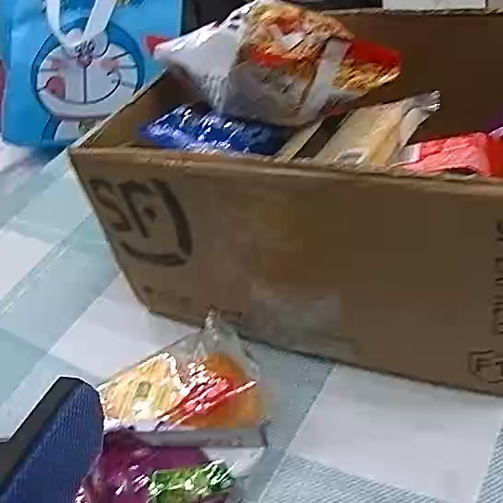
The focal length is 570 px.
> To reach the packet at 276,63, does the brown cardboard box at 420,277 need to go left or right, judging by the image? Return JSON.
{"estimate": "left"}
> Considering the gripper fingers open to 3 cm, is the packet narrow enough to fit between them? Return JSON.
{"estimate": false}
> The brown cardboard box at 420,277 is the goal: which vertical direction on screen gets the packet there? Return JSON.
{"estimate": "down"}
